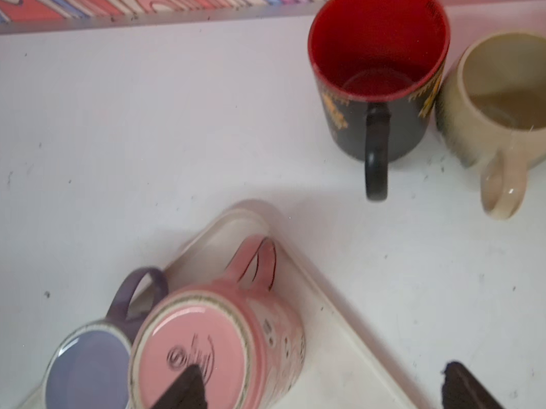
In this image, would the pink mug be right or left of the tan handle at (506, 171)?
left
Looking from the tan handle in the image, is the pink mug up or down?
down
